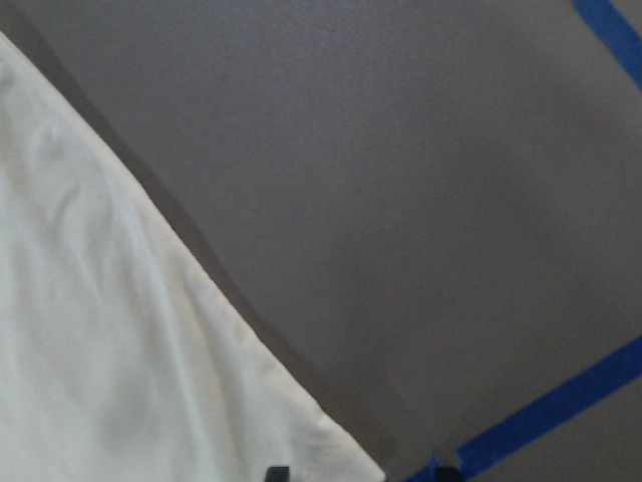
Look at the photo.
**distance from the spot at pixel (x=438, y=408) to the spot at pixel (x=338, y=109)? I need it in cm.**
10.9 centimetres.

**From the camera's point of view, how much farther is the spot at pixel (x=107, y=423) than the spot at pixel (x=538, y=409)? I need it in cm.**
2.6 centimetres.

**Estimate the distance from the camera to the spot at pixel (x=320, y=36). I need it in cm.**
17.0 centimetres.

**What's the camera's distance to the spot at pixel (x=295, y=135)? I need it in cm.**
17.0 centimetres.

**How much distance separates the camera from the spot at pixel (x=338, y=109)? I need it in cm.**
16.7 centimetres.

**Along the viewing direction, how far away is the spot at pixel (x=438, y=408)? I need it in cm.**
15.5 centimetres.

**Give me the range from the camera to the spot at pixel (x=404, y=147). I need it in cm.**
16.2 centimetres.

